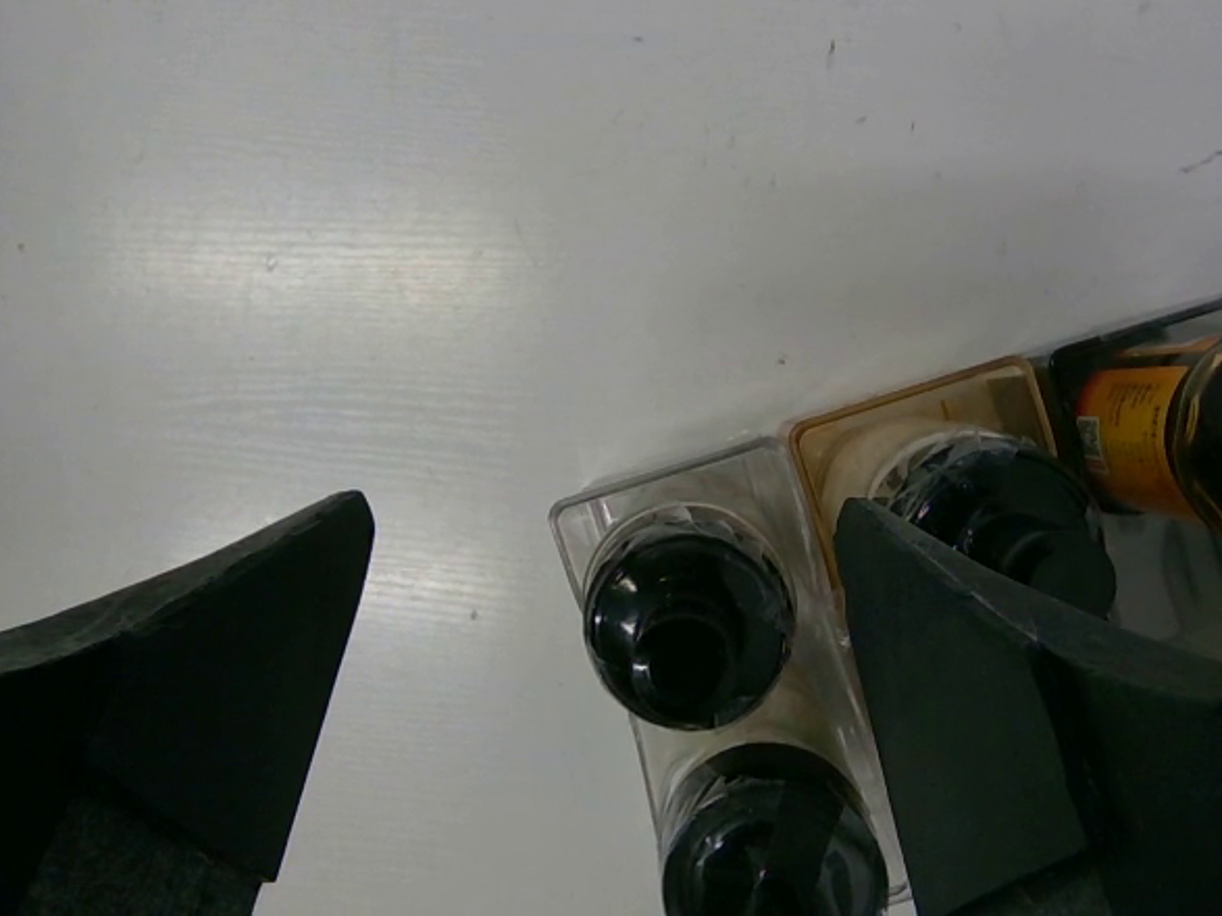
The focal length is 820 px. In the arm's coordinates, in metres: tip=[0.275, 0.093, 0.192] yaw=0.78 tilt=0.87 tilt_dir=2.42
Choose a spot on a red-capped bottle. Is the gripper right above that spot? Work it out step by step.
Red-capped bottle: at (1195, 425)
Going straight down, the gripper lands at: (655, 456)
Error right in the image ≈ 0.145 m
Error up in the image ≈ 0.016 m
Image right, in the arm's axes = (cos(yaw), sin(yaw)) = (cos(0.78), sin(0.78)) = (0.711, 0.703)
Image up, in the arm's axes = (-sin(yaw), cos(yaw)) = (-0.703, 0.711)
Move = error right · image right + error up · image up = 0.145 · (0.711, 0.703) + 0.016 · (-0.703, 0.711) = (0.092, 0.113) m
New position = tip + move = (0.275, 0.093) + (0.092, 0.113) = (0.367, 0.206) m
Length of the move = √(0.092² + 0.113²) = 0.146 m
Lined up (within 0.02 m)? 0.146 ≥ 0.02, so no
